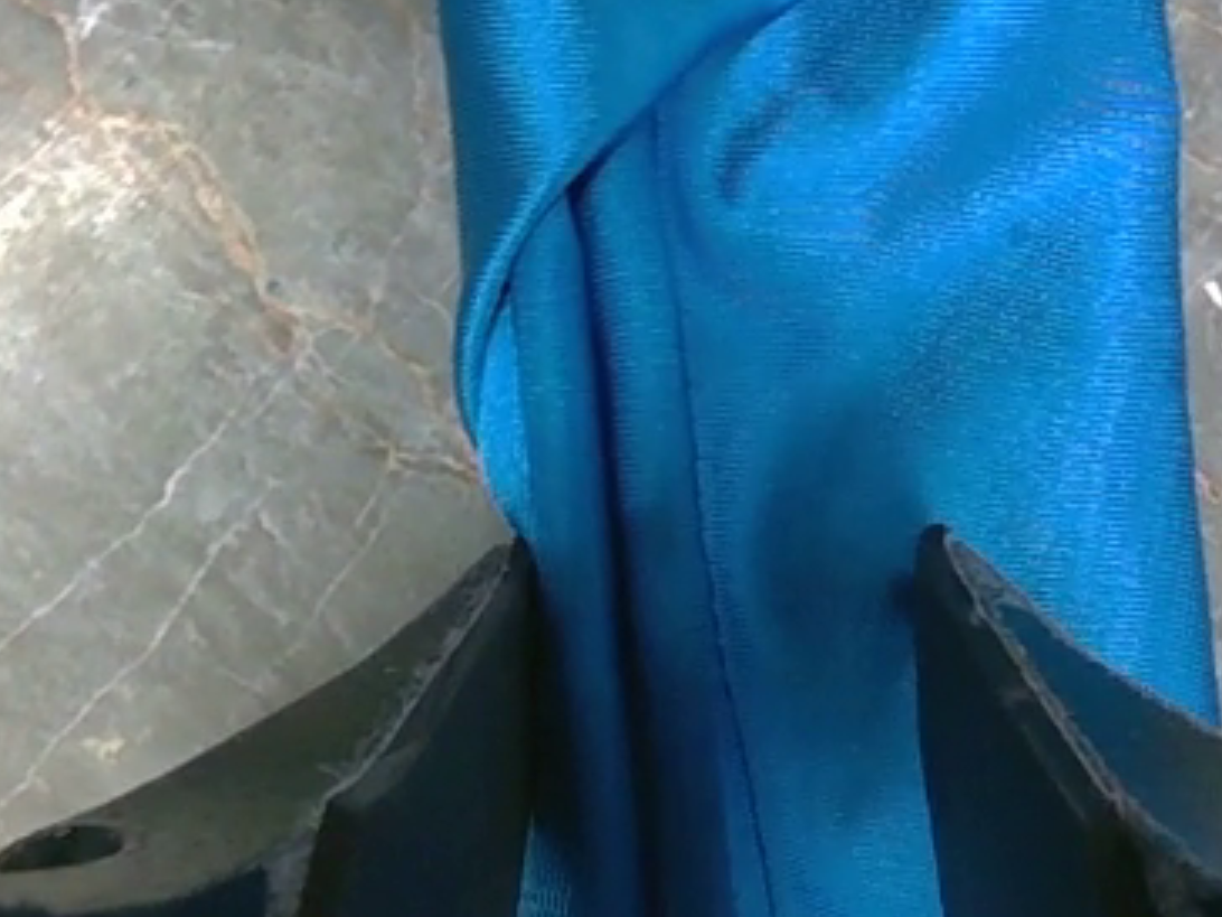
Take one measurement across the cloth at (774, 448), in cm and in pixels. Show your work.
Physical span ≈ 7.9 cm
Opposite edges: (485, 465), (1185, 426)
Span in pixels = sqrt((1185 - 485)^2 + (465 - 426)^2) = 701 px
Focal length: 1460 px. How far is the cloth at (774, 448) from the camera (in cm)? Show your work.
Depth = focal length * physical span / span in pixels = 1460 * 7.9 / 701 = 16.5 cm
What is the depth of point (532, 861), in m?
0.15
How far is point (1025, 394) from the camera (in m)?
0.16
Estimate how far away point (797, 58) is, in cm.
15.4
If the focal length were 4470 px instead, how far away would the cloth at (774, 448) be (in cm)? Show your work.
Depth = focal length * physical span / span in pixels = 4470 * 7.9 / 701 = 50.4 cm
